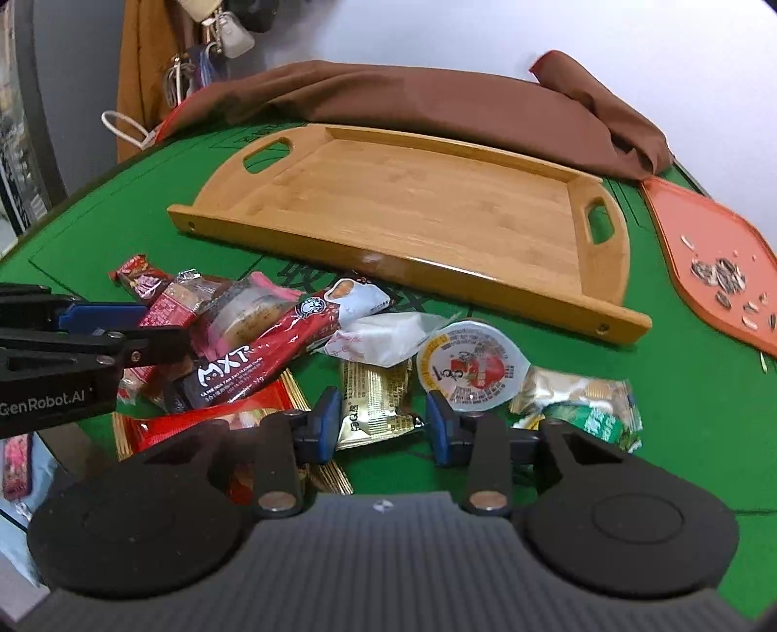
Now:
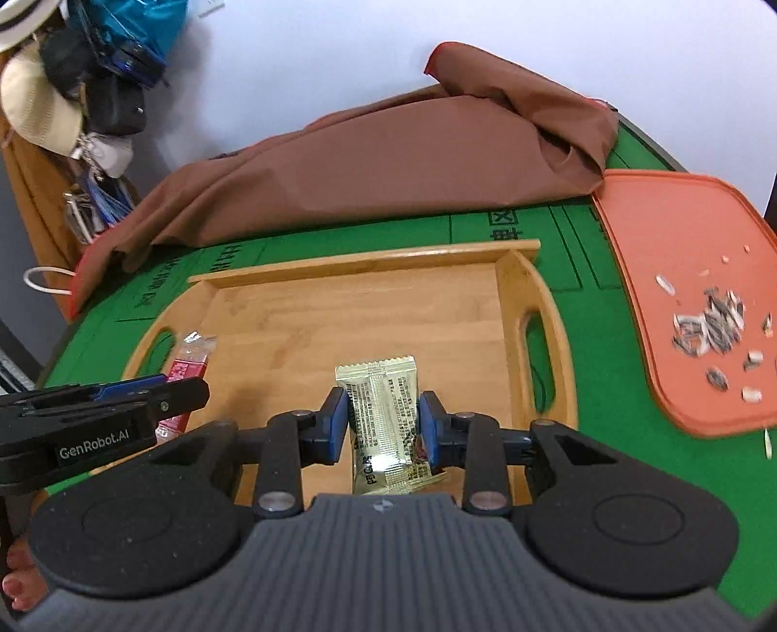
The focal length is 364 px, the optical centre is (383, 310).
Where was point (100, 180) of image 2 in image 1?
[215, 53]
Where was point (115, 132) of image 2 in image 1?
[244, 22]
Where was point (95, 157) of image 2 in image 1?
[222, 32]
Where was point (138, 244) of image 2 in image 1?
[255, 98]
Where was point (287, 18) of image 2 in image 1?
out of view
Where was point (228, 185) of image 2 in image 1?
[360, 78]
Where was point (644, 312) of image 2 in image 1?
[670, 248]
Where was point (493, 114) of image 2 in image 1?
[580, 110]
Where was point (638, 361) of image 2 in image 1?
[664, 268]
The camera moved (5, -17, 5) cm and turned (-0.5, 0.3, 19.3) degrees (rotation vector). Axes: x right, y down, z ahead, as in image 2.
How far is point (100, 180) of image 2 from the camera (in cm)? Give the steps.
In image 1: (215, 53)
Lens distortion: too large to triangulate
Depth ≈ 65.9 cm
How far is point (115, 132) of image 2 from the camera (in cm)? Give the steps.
In image 1: (244, 22)
Lens distortion: too large to triangulate
Depth ≈ 58.4 cm
